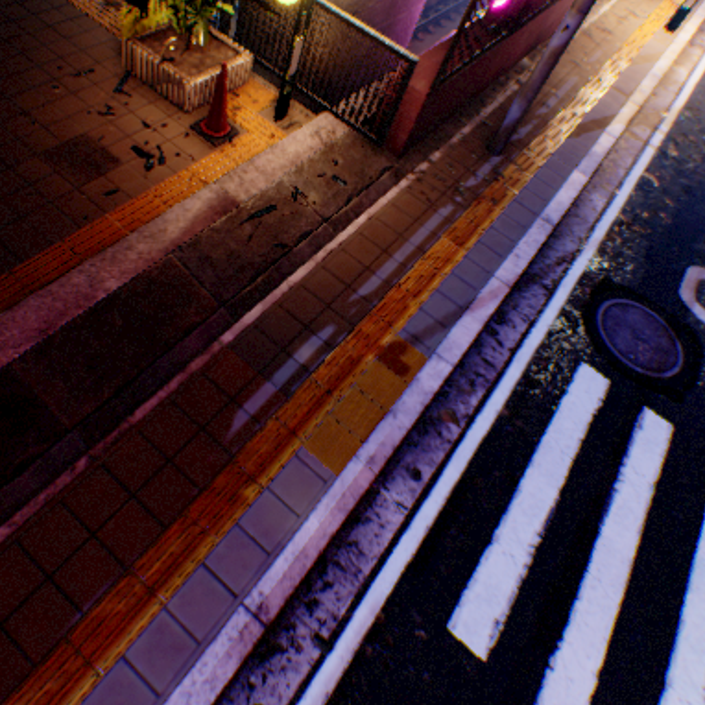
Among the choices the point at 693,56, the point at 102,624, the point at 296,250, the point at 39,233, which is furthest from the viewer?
the point at 693,56

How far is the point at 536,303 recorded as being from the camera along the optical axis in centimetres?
682

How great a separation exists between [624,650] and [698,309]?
171 inches

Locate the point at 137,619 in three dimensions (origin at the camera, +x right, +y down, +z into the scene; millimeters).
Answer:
(-1391, 1664, 3971)

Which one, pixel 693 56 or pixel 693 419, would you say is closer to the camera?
pixel 693 419

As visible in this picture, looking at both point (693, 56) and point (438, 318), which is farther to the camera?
point (693, 56)

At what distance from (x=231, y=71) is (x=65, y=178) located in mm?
2266

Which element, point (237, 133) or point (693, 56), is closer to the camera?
point (237, 133)

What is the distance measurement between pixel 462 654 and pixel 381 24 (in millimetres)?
7624

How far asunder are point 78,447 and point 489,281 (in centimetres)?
437

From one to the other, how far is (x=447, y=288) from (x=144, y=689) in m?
4.28

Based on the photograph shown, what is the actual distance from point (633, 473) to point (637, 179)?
491 centimetres

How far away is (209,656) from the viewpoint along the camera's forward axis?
4.01 meters

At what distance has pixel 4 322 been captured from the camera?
4372mm

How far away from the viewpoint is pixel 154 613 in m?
4.01

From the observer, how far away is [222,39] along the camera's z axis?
639 centimetres

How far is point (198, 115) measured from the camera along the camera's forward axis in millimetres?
6269

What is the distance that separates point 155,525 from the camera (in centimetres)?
427

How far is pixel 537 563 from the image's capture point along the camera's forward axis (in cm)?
526

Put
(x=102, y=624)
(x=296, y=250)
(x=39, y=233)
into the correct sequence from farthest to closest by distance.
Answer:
1. (x=296, y=250)
2. (x=39, y=233)
3. (x=102, y=624)

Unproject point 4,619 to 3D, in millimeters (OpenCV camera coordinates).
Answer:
(-2142, 1598, 3743)

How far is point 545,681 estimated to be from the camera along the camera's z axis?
4.82 metres

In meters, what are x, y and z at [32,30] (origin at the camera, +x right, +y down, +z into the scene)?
(-3.77, -3.78, 6.20)
